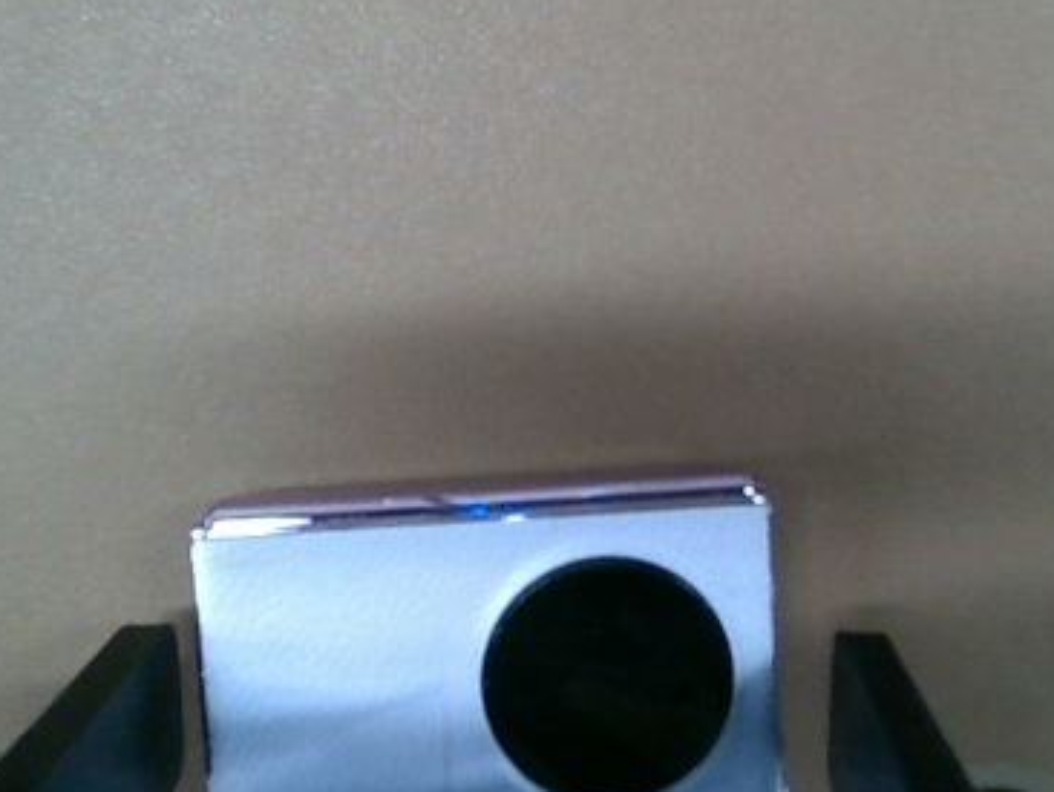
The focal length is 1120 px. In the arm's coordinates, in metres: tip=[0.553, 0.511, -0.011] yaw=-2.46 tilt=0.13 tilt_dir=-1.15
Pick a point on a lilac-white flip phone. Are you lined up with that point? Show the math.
Lilac-white flip phone: pixel (488, 715)
Where the gripper would land: (515, 660)
Gap right in the image ≈ -0.004 m
Gap up in the image ≈ 0.000 m
Image right, in the arm's axes = (cos(yaw), sin(yaw)) = (cos(-2.46), sin(-2.46)) = (-0.777, -0.630)
Image up, in the arm's axes = (-sin(yaw), cos(yaw)) = (0.630, -0.777)
Move = gap right × image right + gap up × image up = -0.004 × (-0.777, -0.630) + 0.000 × (0.630, -0.777) = (0.003, 0.003) m
Goal = tip + move = (0.553, 0.511) + (0.003, 0.003) = (0.556, 0.514) m
Distance to move = √(0.003² + 0.003²) = 0.004 m
Lined up (within 0.02 m)? 0.004 < 0.02, so yes
